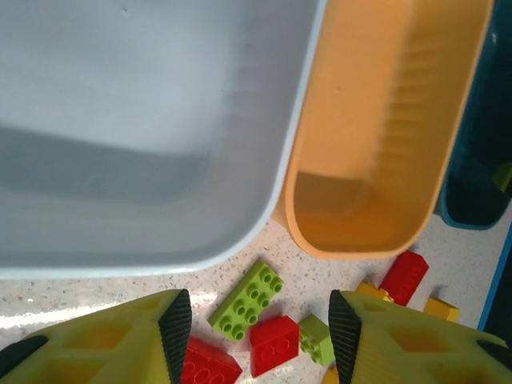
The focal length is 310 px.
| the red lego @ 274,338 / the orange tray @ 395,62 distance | 0.27 m |
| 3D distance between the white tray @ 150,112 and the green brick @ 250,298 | 0.16 m |
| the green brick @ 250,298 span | 0.06 m |
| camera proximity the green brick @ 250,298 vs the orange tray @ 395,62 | the green brick |
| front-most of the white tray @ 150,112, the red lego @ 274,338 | the white tray |
